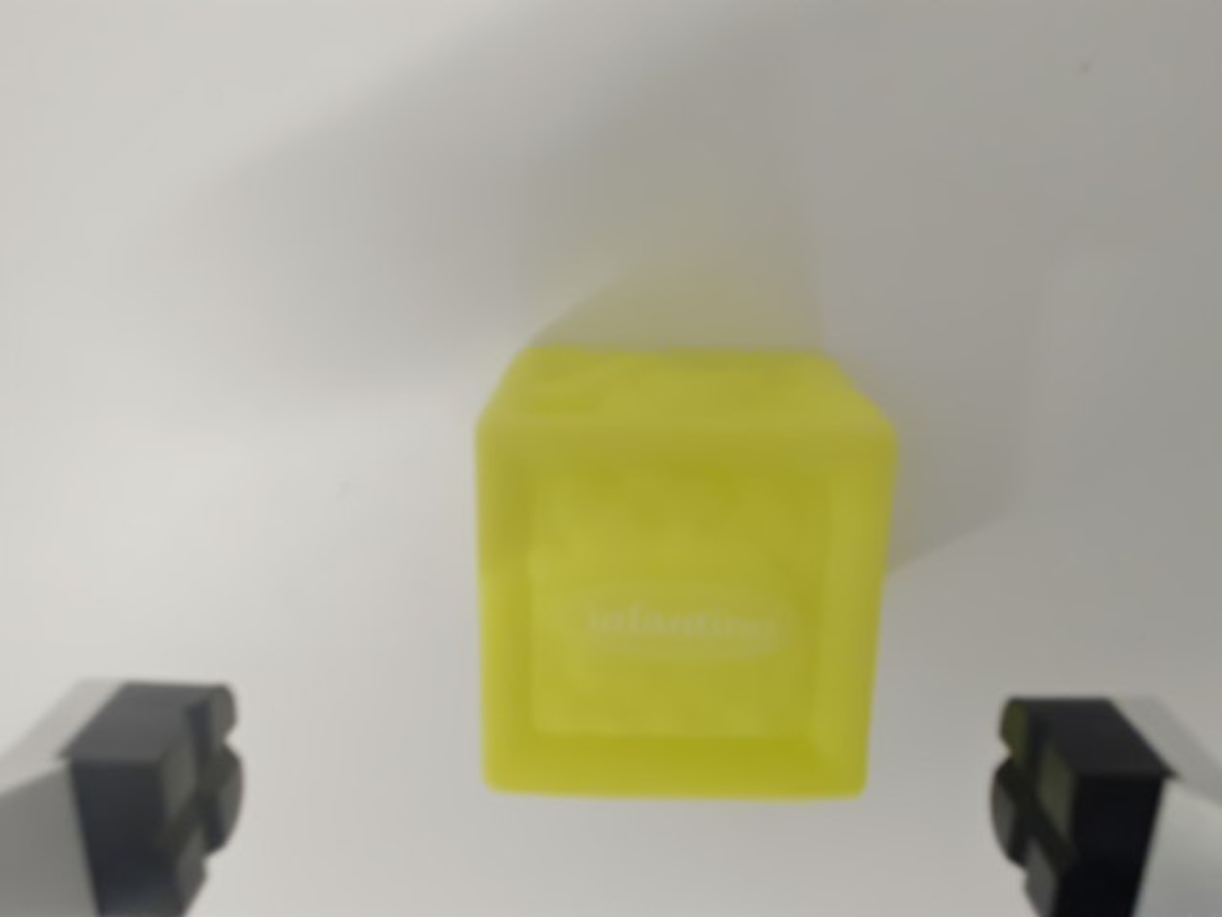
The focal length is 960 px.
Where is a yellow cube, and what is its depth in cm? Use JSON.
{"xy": [684, 505], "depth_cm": 12.2}
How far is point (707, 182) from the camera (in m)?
0.160
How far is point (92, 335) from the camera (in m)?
0.168
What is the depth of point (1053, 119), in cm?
15.8
